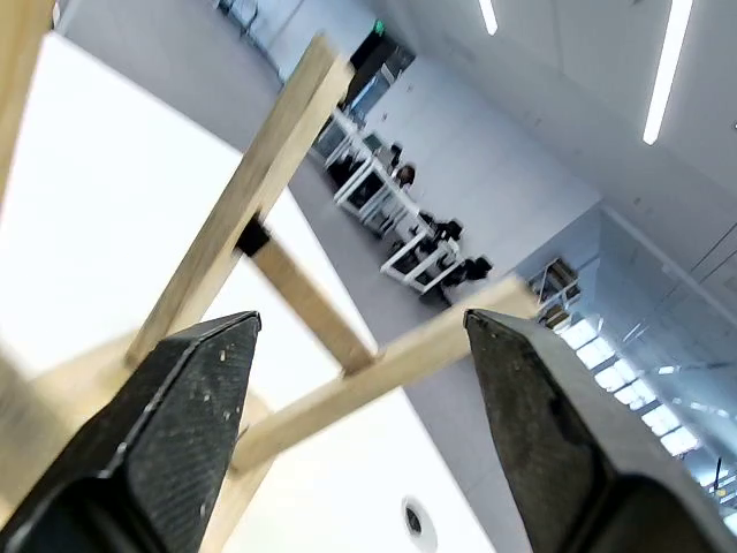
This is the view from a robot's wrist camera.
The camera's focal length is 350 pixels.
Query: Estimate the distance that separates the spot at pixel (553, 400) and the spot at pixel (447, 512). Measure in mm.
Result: Approximately 453 millimeters.
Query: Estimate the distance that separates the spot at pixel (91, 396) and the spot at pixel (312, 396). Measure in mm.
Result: Approximately 129 millimeters.
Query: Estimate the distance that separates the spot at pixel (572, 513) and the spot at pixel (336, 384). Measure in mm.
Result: Approximately 176 millimeters.
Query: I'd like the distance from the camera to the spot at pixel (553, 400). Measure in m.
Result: 0.06 meters.
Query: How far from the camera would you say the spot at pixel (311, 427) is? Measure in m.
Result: The camera is 0.23 meters from the spot at pixel (311, 427).
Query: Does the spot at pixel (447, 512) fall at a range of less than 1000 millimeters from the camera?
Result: Yes.
